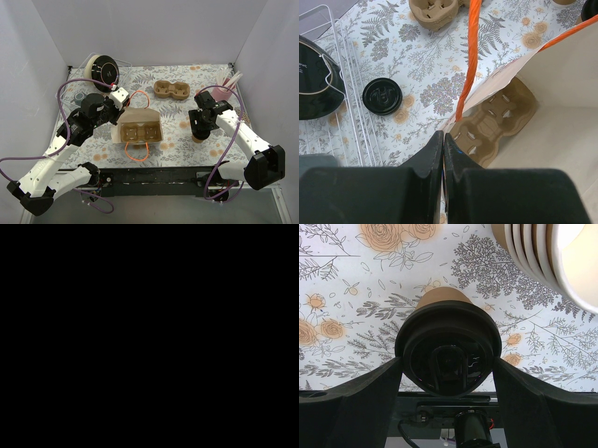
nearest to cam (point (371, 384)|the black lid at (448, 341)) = point (371, 384)
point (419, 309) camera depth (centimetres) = 13.2
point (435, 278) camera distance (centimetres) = 21.2
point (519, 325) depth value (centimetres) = 25.3
